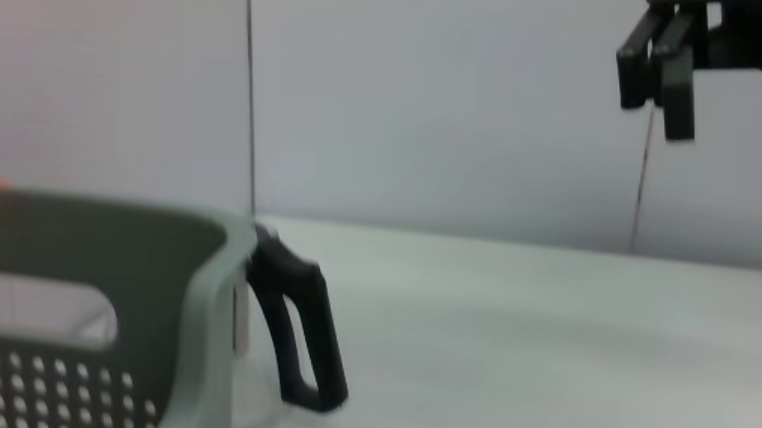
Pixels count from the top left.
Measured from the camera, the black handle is 20.0 inches away.
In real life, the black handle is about 4.2 inches long.
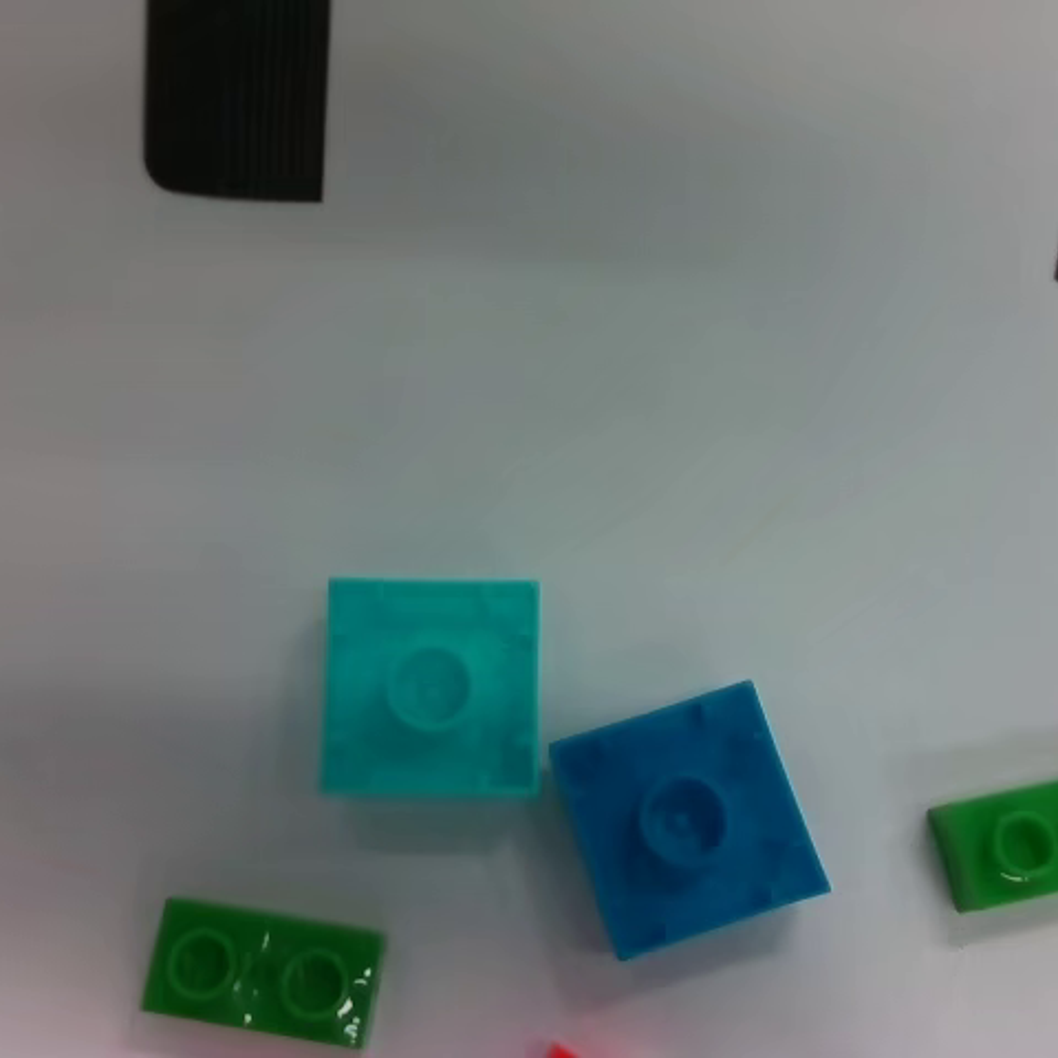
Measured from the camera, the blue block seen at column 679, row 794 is 7.6 inches away.
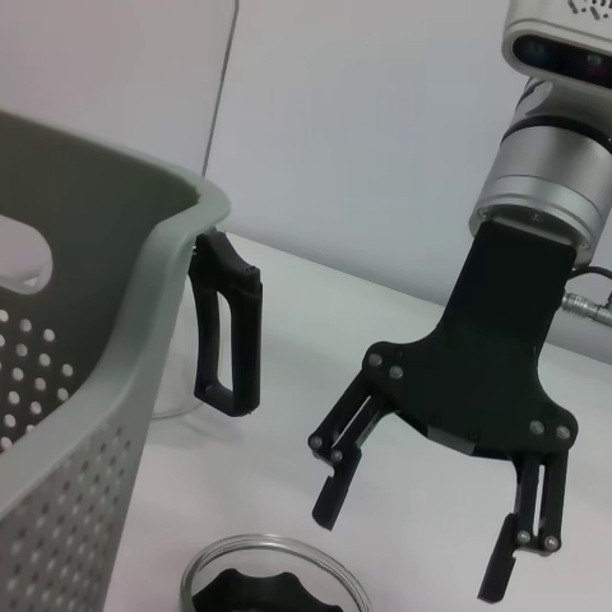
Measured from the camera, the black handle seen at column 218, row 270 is 17.2 inches away.
